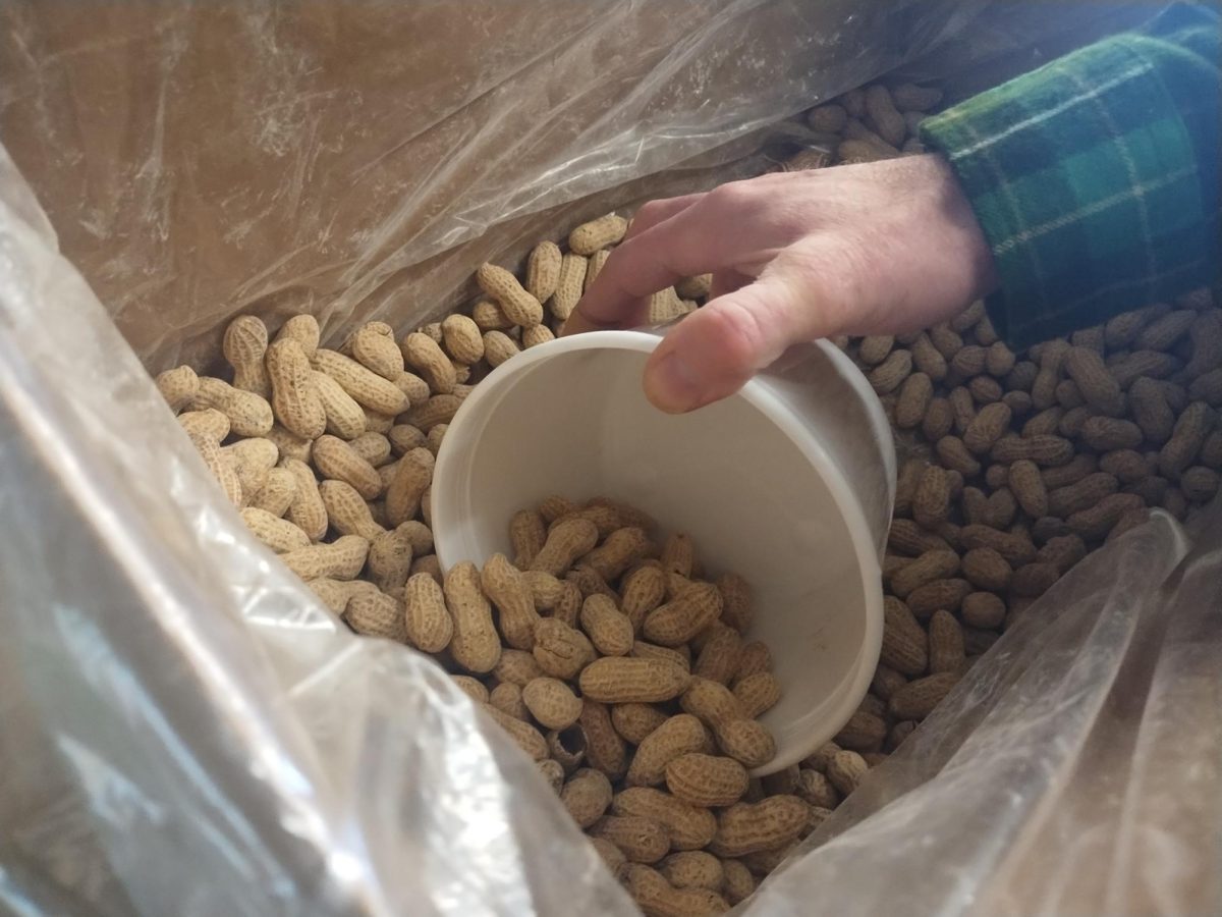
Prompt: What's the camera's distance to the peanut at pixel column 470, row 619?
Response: 589mm

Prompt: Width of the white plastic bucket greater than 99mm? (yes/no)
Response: Yes

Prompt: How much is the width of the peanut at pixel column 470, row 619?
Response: 13mm

